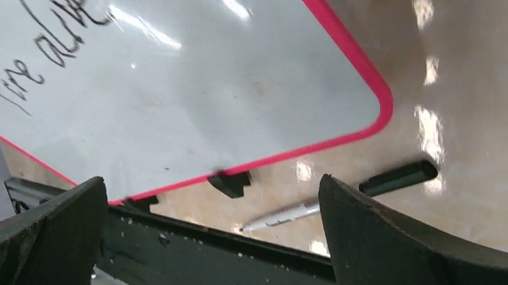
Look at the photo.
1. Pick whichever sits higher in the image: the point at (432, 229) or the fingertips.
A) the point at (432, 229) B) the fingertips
B
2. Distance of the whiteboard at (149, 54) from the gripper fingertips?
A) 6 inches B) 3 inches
B
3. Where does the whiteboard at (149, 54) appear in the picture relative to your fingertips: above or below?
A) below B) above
B
